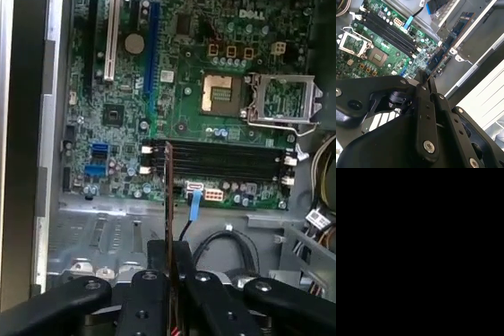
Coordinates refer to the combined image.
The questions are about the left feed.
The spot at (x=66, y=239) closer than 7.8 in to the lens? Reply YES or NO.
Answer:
NO
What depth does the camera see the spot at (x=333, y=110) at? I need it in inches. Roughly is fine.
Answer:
about 13 in
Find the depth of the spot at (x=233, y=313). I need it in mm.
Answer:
about 93 mm
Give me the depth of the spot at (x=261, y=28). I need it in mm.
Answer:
about 360 mm
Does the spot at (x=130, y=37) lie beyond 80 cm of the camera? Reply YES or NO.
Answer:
NO
